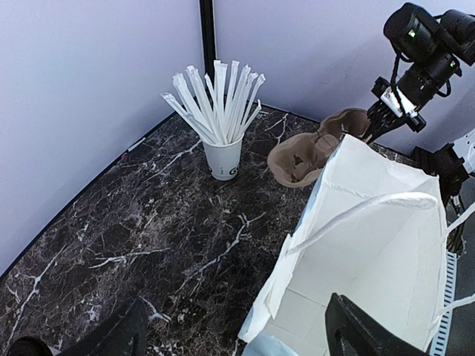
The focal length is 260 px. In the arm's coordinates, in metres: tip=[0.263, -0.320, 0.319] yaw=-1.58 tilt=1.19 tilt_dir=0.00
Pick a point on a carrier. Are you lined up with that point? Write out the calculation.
Carrier: at (304, 156)
Where the gripper would land if it went straight down: (238, 338)
Error right in the picture ≈ 0.123 m
Error up in the picture ≈ 0.314 m
Picture right, in the arm's axes = (cos(yaw), sin(yaw)) = (cos(-1.58), sin(-1.58)) = (-0.009, -1.000)
Picture up, in the arm's axes = (-sin(yaw), cos(yaw)) = (1.000, -0.009)
Move = error right × picture right + error up × picture up = 0.123 × (-0.009, -1.000) + 0.314 × (1.000, -0.009) = (0.313, -0.126) m
Goal = tip + move = (0.263, -0.320) + (0.313, -0.126) = (0.576, -0.446) m
Length of the move = √(0.313² + (-0.126)²) = 0.337 m
Lined up (within 0.02 m)? 0.337 ≥ 0.02, so no
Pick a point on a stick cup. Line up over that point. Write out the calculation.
Stick cup: at (223, 159)
Where the gripper would land if it went straight down: (238, 338)
Error right in the picture ≈ -0.026 m
Error up in the picture ≈ 0.353 m
Picture right, in the arm's axes = (cos(yaw), sin(yaw)) = (cos(-1.58), sin(-1.58)) = (-0.009, -1.000)
Picture up, in the arm's axes = (-sin(yaw), cos(yaw)) = (1.000, -0.009)
Move = error right × picture right + error up × picture up = -0.026 × (-0.009, -1.000) + 0.353 × (1.000, -0.009) = (0.353, 0.023) m
Goal = tip + move = (0.263, -0.320) + (0.353, 0.023) = (0.616, -0.297) m
Length of the move = √(0.353² + 0.023²) = 0.354 m
Lined up before the move (within 0.02 m)? 0.354 ≥ 0.02, so no
